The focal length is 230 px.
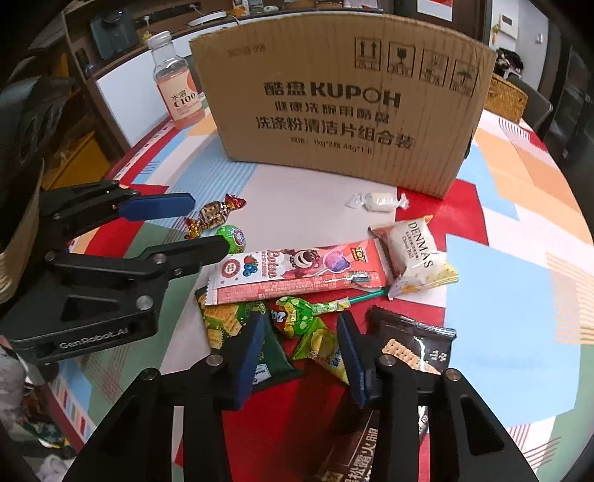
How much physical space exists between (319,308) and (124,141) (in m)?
1.077

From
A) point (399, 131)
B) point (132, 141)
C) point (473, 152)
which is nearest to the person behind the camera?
point (399, 131)

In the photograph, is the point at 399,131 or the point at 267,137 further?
the point at 267,137

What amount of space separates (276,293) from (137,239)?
177 millimetres

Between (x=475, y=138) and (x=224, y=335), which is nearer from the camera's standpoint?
(x=224, y=335)

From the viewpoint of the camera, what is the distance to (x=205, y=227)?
0.184m

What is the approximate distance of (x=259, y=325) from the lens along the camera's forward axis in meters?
0.103

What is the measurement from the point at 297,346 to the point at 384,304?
0.209 ft

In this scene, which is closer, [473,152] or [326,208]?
[326,208]

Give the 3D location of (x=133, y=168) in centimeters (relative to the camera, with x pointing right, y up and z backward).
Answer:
(-27.3, 14.3, -28.2)

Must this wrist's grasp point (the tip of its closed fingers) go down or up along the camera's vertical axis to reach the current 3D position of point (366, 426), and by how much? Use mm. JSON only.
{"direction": "down", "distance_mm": 57}

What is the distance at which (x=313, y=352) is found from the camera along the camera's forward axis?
121 mm

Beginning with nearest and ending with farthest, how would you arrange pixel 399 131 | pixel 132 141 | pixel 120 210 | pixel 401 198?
pixel 120 210 < pixel 399 131 < pixel 401 198 < pixel 132 141

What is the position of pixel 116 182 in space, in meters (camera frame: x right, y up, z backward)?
(-0.139, 0.056, -0.126)

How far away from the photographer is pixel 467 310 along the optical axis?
0.133 m

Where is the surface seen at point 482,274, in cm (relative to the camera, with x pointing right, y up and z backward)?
(15.0, -1.6, -14.4)

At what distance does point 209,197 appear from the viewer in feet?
0.706

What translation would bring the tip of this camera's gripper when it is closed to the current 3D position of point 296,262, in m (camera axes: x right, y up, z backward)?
(-0.003, 0.032, -0.022)

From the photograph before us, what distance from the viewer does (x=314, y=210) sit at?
191 mm

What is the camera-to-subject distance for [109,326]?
0.060 m

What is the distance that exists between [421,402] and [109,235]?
1.086ft

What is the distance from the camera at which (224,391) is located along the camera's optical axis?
63 millimetres

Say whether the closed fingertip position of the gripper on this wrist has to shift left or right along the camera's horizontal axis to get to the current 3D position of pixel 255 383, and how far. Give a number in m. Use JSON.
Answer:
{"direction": "left", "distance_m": 0.028}

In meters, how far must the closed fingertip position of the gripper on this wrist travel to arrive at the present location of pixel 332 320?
0.025

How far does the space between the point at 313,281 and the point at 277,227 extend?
0.210 feet

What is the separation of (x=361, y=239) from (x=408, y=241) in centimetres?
4.3

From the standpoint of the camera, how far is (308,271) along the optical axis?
14.7 centimetres
